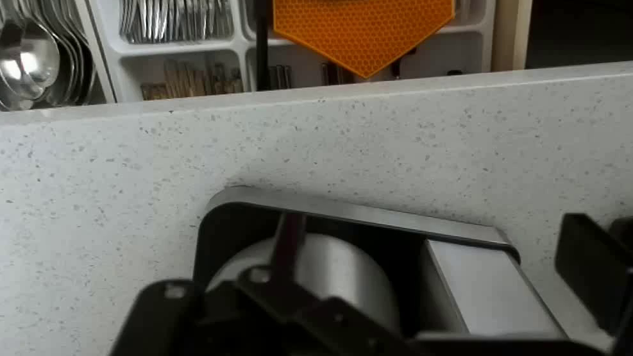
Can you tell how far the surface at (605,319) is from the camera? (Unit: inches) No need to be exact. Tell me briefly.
Somewhere near 5 in.
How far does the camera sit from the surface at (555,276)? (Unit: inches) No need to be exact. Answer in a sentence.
The depth is 17 in.
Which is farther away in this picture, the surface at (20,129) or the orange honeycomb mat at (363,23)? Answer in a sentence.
The more distant is the orange honeycomb mat at (363,23).
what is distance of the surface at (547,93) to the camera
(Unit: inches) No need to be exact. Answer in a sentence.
The depth is 14 in.
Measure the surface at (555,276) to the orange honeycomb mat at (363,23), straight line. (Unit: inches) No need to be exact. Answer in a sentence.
The distance is about 12 in.
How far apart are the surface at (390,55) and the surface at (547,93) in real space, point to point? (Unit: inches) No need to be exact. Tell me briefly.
~6 in
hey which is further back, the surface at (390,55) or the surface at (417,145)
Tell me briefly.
The surface at (390,55).
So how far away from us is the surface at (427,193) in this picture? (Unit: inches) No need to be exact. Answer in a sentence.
It's 15 in away.
